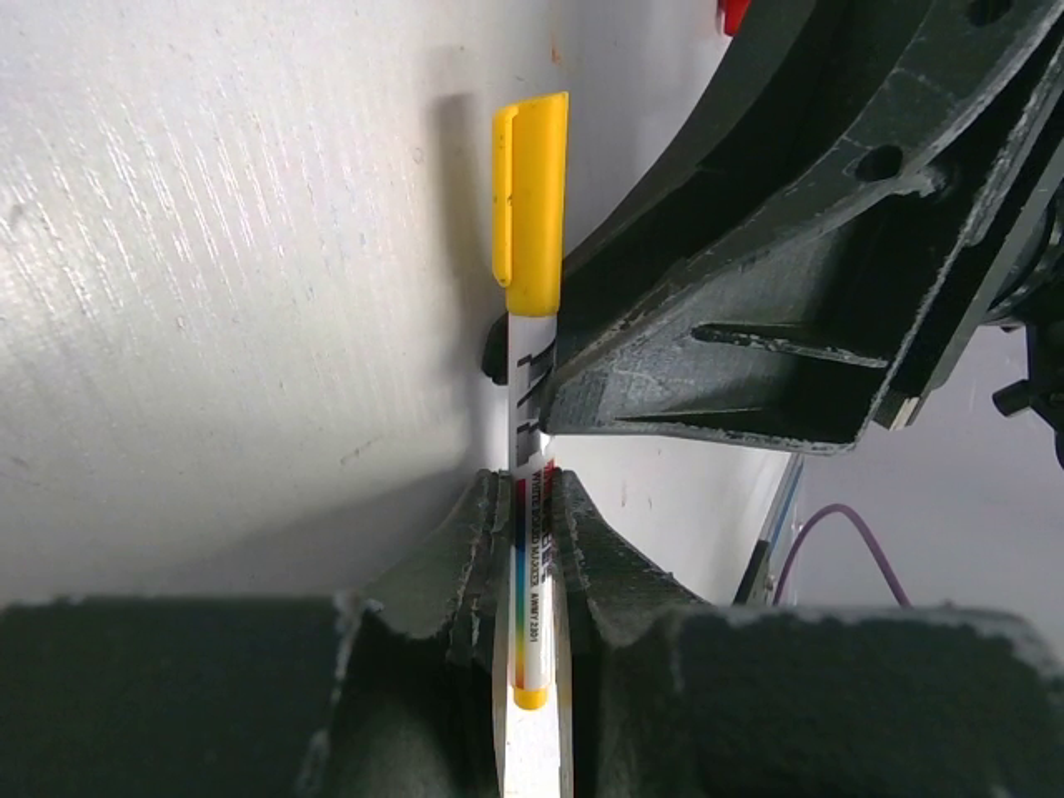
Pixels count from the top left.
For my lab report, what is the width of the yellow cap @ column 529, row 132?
13mm
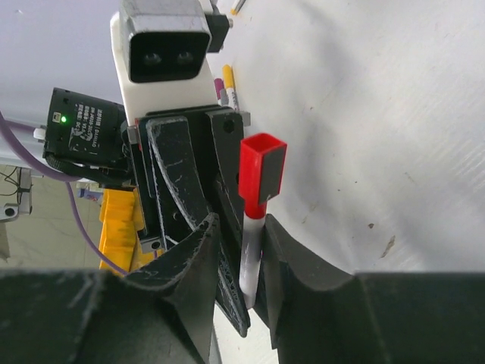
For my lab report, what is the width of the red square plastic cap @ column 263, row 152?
17mm
